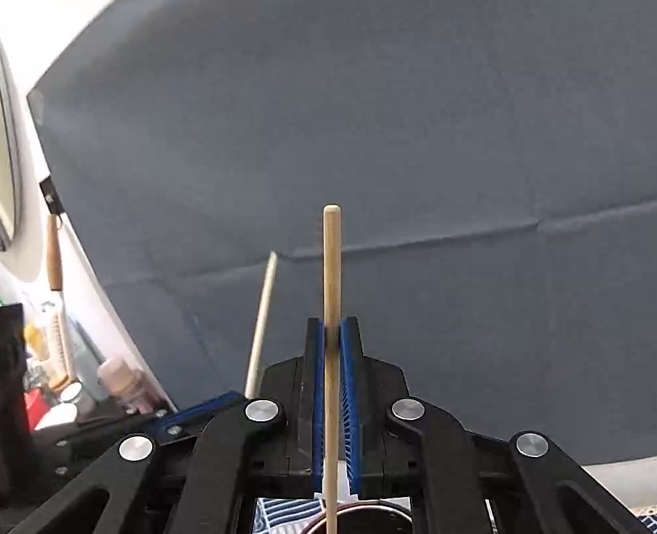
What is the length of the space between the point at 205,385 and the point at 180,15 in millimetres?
473

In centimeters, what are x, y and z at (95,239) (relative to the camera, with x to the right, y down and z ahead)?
(-32.7, -3.2, 50.2)

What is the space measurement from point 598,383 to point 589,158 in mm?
202

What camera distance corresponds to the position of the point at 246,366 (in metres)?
0.474

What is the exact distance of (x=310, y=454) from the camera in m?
0.075

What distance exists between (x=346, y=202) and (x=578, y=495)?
0.274 metres

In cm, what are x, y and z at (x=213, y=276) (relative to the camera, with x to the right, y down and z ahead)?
(-12.0, 1.1, 41.6)

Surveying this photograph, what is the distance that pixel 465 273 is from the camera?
0.296 metres

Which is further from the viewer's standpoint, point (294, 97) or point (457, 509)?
point (294, 97)

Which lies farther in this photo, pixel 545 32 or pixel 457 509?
pixel 545 32

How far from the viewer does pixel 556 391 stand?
0.314 m

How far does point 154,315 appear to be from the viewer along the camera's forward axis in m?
0.518

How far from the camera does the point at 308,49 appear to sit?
0.262 m

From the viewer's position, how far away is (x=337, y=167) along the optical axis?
0.979 ft

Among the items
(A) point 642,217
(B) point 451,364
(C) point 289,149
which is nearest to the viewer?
(A) point 642,217

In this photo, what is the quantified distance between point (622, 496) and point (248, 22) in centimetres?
58.5

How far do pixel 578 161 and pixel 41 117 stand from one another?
0.631 m

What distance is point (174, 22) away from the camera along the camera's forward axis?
0.291 meters

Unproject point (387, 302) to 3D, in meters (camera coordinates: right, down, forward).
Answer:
(0.050, 0.030, 0.338)

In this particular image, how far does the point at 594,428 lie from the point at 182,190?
0.477 m

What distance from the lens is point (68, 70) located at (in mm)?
375

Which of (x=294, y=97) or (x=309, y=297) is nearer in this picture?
(x=294, y=97)

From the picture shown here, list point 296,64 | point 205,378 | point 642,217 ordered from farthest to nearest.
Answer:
point 205,378 > point 296,64 > point 642,217
